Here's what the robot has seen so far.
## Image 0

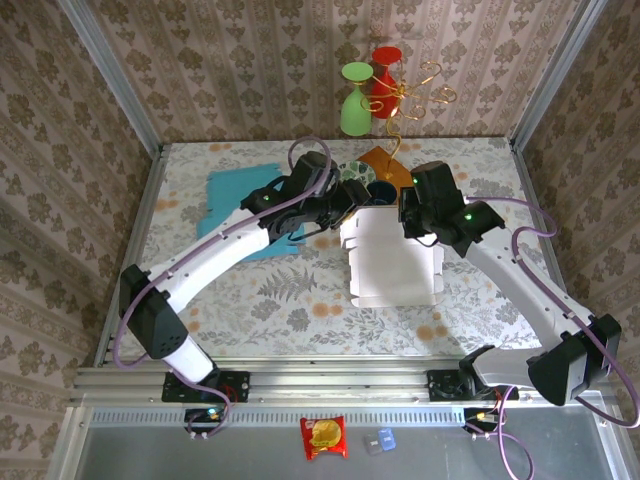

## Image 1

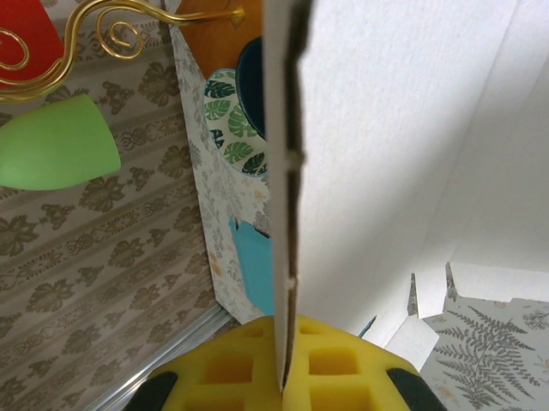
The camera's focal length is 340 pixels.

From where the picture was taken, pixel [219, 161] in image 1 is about 54.0 centimeters away.
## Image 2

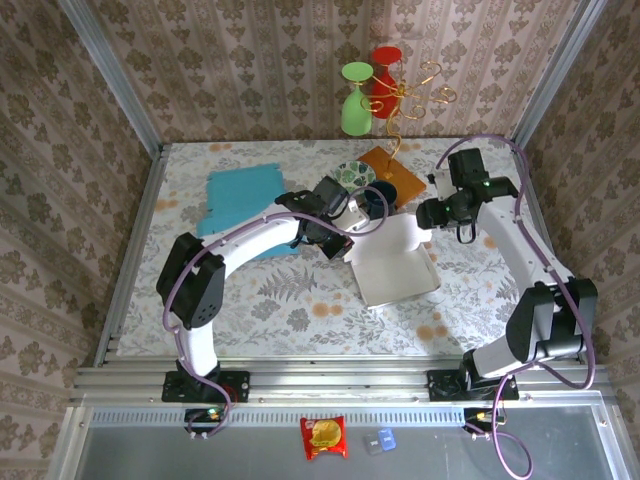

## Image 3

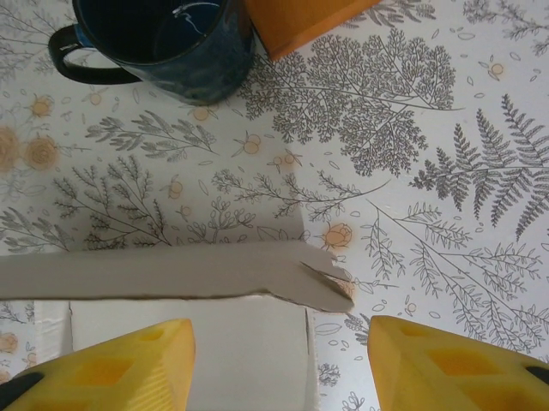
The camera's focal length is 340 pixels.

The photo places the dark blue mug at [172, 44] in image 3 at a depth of 25.5 centimeters.
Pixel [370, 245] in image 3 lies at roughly 24.4 centimeters from the camera.
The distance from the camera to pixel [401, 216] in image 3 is 24.2 centimeters.
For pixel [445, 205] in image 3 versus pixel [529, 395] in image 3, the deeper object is pixel [445, 205] in image 3.
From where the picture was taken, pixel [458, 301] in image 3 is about 23.7 centimeters away.
